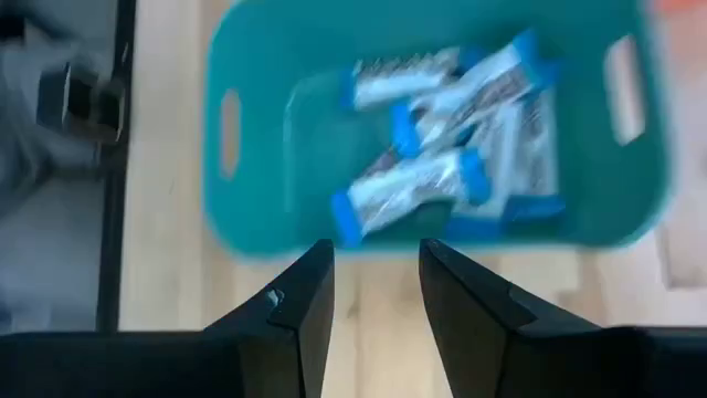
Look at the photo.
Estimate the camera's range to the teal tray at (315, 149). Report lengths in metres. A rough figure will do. about 0.25 m
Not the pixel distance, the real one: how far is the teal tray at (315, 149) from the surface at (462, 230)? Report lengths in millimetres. about 111 mm
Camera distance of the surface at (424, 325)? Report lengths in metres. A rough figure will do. about 0.22 m
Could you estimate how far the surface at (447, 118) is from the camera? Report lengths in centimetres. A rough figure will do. about 21 cm
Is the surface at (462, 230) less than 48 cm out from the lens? yes
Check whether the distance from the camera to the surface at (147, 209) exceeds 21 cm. yes
